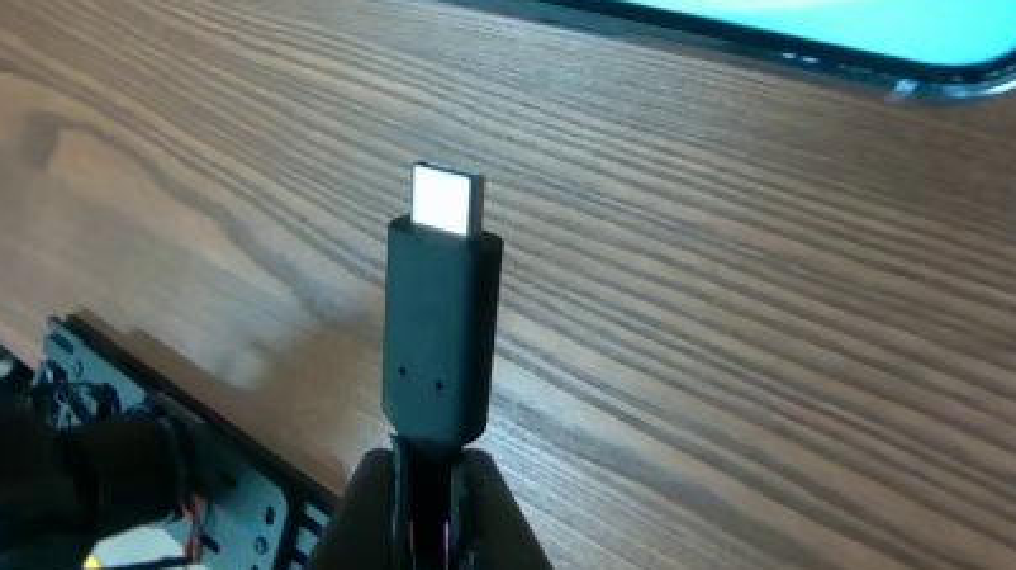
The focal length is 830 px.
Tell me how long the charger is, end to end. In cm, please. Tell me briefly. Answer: I make the charger about 3.2 centimetres.
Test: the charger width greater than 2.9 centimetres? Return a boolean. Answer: False
